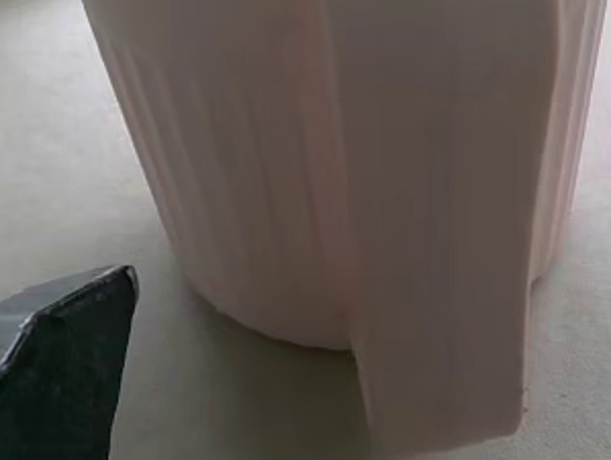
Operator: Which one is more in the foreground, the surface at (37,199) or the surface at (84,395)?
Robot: Going with the surface at (84,395).
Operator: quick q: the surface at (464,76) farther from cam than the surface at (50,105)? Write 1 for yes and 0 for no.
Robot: 0
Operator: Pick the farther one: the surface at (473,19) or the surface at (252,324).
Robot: The surface at (252,324) is the more distant one.
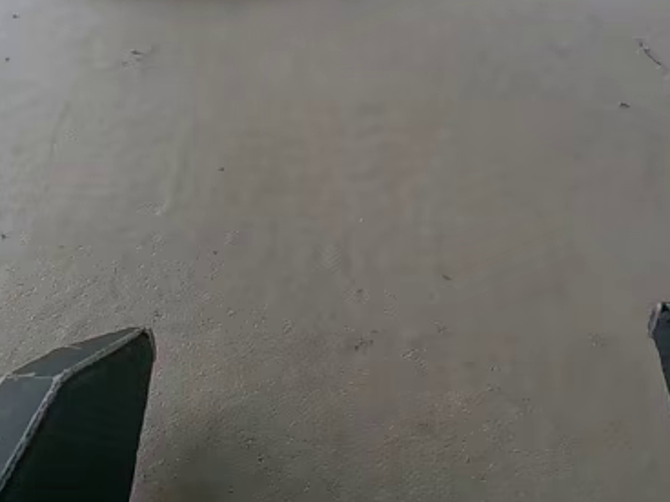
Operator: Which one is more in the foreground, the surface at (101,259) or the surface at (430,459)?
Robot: Going with the surface at (430,459).
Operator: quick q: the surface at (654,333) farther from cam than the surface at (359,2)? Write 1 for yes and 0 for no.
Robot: 0
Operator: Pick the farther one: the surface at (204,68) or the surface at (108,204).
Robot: The surface at (204,68) is the more distant one.
